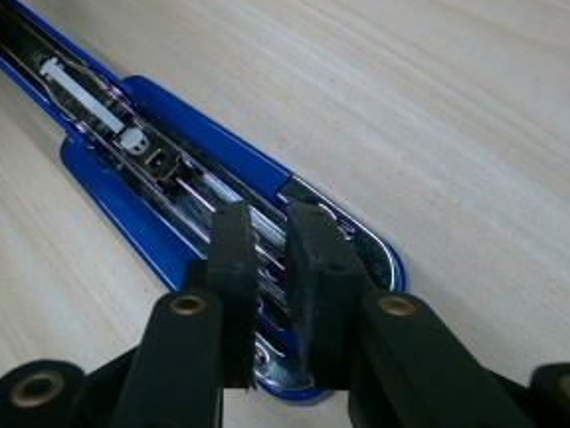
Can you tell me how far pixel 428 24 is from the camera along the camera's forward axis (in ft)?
0.554

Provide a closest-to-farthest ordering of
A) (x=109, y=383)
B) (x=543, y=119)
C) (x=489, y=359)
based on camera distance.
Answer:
1. (x=109, y=383)
2. (x=489, y=359)
3. (x=543, y=119)

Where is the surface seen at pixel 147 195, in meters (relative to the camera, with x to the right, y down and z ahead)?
(-0.047, -0.006, 0.141)

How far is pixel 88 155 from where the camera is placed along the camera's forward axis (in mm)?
152

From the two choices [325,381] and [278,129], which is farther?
[278,129]

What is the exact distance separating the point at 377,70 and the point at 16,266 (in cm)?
15.8

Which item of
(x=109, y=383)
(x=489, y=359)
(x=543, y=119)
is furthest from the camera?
(x=543, y=119)

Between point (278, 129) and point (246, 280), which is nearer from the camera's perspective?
point (246, 280)

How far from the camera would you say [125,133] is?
132mm

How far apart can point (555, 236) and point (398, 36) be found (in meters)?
0.088

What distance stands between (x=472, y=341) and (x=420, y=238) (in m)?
0.033

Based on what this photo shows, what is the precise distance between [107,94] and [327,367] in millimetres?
117

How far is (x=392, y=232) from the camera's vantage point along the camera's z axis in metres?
0.144

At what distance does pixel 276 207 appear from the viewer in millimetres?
131

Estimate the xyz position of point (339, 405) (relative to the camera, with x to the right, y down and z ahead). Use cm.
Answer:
(1.6, 5.6, 13.0)

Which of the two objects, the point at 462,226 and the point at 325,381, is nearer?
the point at 325,381

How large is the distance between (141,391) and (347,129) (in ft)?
0.415

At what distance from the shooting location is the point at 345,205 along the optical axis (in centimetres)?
14.9

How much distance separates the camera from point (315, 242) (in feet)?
0.271

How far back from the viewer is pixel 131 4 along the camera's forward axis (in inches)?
7.63

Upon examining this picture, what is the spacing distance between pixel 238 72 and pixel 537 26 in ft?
0.354

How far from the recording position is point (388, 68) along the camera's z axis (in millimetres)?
165

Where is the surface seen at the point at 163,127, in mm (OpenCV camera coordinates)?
(-41, -29, 139)
